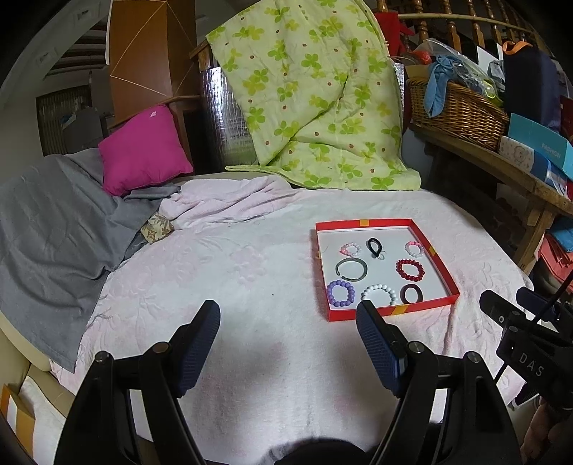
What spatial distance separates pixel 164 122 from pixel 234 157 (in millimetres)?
450

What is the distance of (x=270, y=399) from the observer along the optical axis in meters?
0.254

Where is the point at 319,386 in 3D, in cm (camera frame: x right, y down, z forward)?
(4.8, 20.0, 26.2)

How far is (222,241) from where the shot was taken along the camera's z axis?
56.6 centimetres

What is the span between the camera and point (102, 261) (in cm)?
50.3

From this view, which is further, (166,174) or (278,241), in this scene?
(166,174)

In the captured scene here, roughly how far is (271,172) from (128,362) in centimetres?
81.9

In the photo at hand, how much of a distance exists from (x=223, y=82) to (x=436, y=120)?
98.6 centimetres

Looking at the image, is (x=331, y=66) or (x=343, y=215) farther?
(x=331, y=66)

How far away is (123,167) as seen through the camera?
629 millimetres

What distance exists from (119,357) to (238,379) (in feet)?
0.833

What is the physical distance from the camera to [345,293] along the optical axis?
385mm

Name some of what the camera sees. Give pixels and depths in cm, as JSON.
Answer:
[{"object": "green clover quilt", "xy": [315, 100], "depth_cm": 80.9}, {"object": "red-rimmed tray", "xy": [439, 261], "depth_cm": 39.2}, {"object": "magenta pillow", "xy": [141, 150], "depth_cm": 66.0}]

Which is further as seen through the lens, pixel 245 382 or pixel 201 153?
pixel 201 153

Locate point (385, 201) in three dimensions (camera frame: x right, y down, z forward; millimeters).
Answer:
(338, -150, 682)

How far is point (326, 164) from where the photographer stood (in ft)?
2.868

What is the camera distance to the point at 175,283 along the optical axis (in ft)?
1.483

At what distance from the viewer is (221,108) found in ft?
3.051
